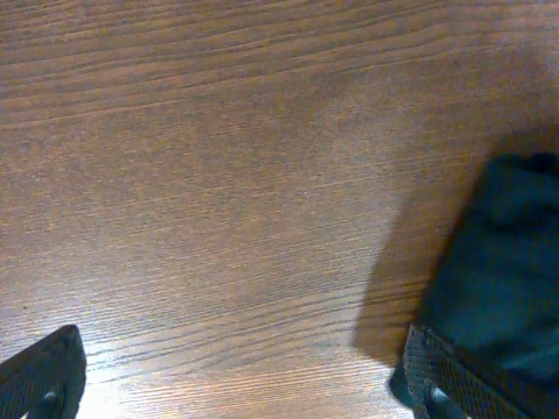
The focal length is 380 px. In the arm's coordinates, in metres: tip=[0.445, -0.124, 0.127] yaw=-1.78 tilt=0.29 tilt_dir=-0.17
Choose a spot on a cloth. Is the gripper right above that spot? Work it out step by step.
Cloth: pixel (522, 298)
Spot straight below the gripper: (248, 229)
Error right in the picture ≈ 0.153 m
Error up in the picture ≈ -0.032 m
Picture right, in the arm's axes = (cos(yaw), sin(yaw)) = (cos(-1.78), sin(-1.78)) = (-0.208, -0.978)
Picture up, in the arm's axes = (-sin(yaw), cos(yaw)) = (0.978, -0.208)
Move = error right · picture right + error up · picture up = 0.153 · (-0.208, -0.978) + (-0.032) · (0.978, -0.208) = (-0.063, -0.143) m
New position = tip + move = (0.445, -0.124) + (-0.063, -0.143) = (0.382, -0.267) m
Length of the move = √((-0.063)² + (-0.143)²) = 0.156 m
Lined up (within 0.02 m)? 0.156 ≥ 0.02, so no
